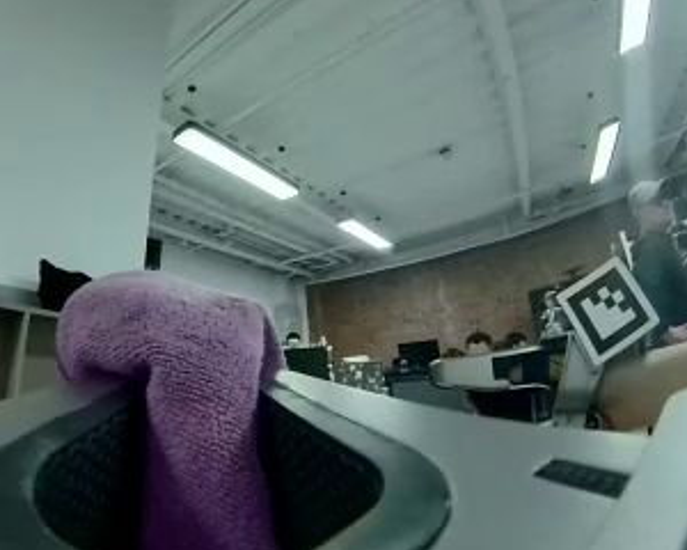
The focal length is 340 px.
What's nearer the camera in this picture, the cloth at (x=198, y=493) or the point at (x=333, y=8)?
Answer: Looks like the cloth at (x=198, y=493).
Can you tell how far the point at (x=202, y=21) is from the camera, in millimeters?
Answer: It's roughly 1459 mm from the lens.
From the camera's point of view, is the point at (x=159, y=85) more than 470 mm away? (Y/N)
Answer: Y
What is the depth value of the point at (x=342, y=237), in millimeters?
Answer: 5179 mm from the camera.
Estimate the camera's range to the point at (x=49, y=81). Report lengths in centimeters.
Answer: Somewhere near 63 cm.
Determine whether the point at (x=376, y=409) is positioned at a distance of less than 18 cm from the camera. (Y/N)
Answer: Y
